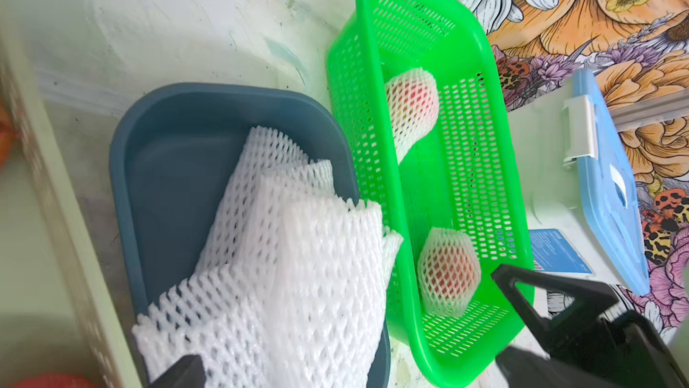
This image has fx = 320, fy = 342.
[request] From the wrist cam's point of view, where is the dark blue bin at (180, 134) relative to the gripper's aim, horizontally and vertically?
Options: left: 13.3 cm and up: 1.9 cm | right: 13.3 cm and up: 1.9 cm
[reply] left: 13.3 cm and up: 1.9 cm
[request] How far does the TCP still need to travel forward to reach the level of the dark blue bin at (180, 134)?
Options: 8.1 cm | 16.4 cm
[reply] 16.4 cm
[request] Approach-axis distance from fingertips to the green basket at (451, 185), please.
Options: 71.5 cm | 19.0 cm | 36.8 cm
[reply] 36.8 cm
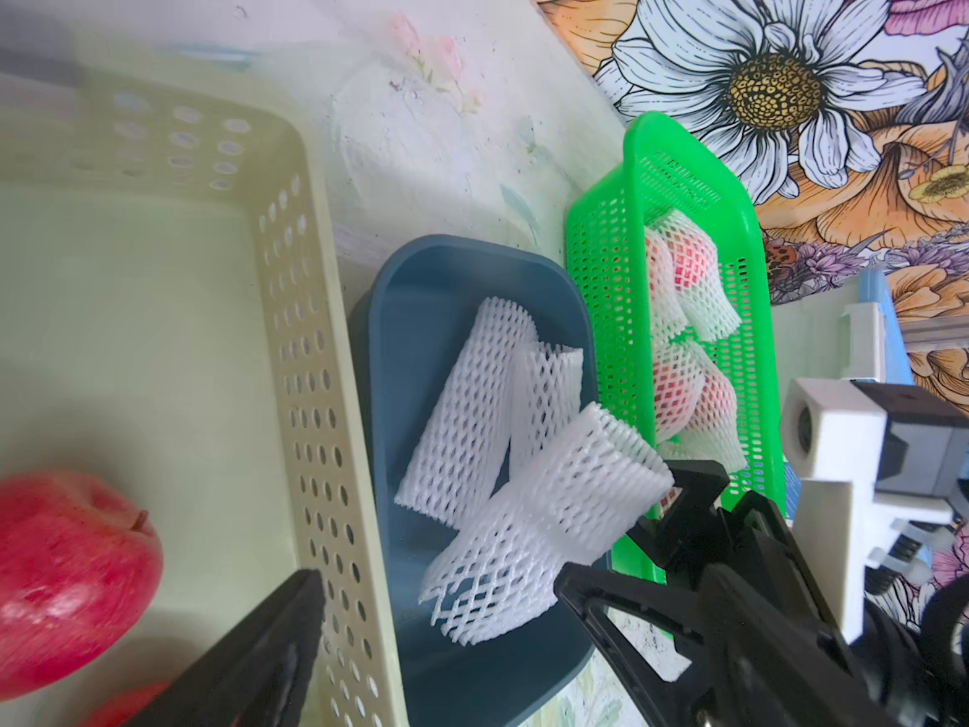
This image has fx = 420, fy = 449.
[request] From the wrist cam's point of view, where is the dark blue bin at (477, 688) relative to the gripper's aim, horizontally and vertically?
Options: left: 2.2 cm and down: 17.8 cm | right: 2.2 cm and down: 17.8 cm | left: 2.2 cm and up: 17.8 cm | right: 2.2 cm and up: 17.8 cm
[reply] left: 2.2 cm and down: 17.8 cm
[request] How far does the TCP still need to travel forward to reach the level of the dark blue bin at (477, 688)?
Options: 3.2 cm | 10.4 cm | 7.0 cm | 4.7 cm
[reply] 7.0 cm
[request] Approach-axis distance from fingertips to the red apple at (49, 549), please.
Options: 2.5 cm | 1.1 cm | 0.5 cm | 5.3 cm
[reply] 2.5 cm
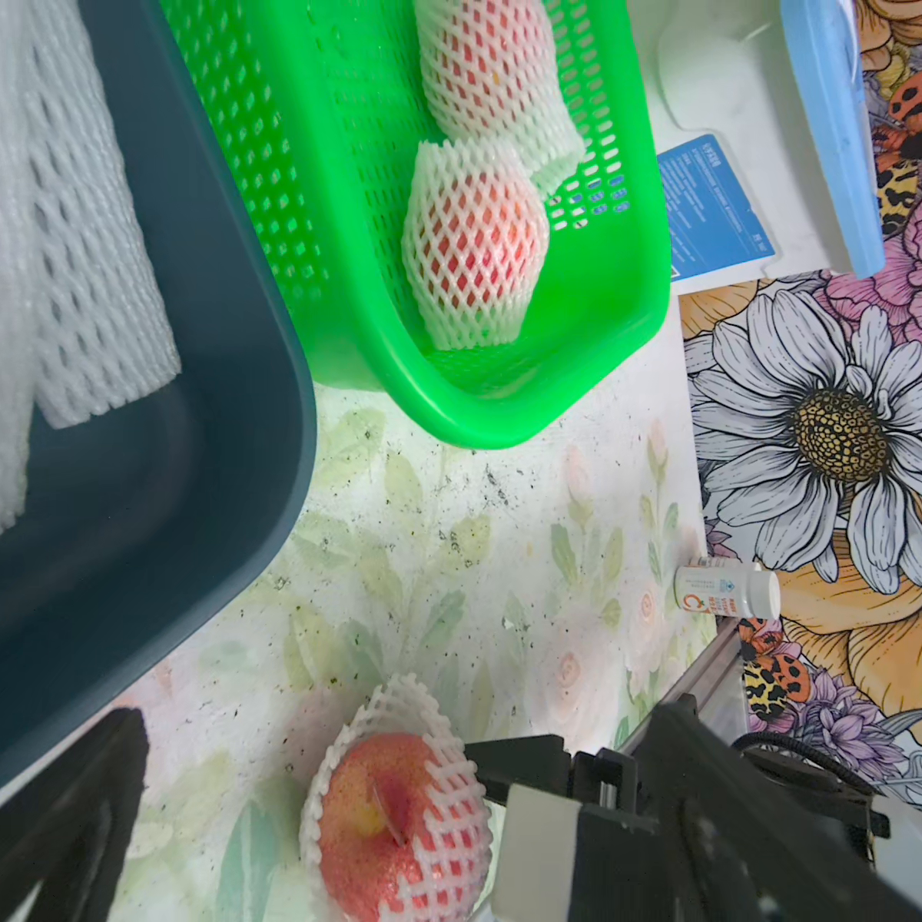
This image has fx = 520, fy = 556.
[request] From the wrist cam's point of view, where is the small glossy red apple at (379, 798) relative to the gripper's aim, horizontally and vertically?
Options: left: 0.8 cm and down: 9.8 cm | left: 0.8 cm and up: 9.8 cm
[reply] left: 0.8 cm and down: 9.8 cm
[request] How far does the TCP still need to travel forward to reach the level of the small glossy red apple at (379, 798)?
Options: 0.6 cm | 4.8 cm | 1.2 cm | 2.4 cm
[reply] 4.8 cm
